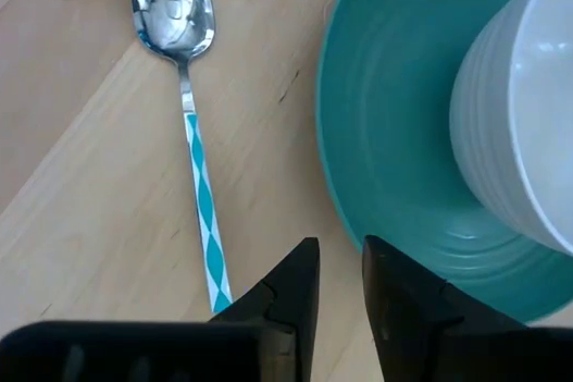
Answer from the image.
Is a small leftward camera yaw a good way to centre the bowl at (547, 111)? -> No.
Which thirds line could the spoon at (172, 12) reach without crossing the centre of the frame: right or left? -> Left.
